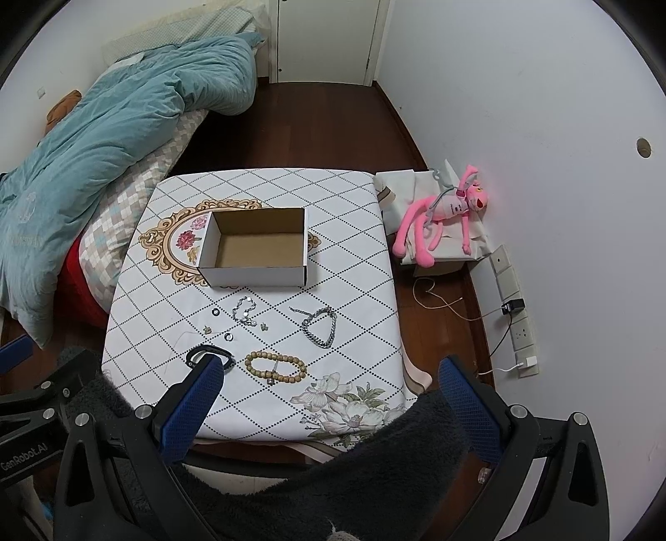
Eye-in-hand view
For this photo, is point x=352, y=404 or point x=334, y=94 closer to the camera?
point x=352, y=404
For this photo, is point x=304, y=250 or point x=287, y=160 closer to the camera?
point x=304, y=250
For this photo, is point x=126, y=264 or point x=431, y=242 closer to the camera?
point x=126, y=264
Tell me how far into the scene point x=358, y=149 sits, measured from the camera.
about 1350 millimetres
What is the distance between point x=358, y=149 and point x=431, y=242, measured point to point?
about 848 millimetres
